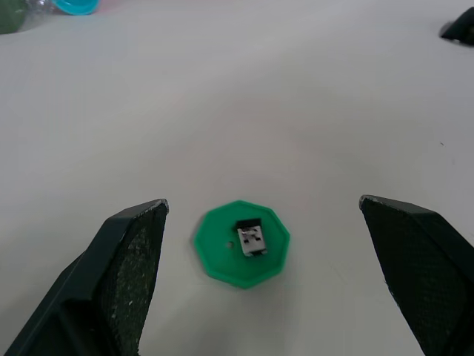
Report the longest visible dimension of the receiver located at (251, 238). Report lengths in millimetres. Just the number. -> 20
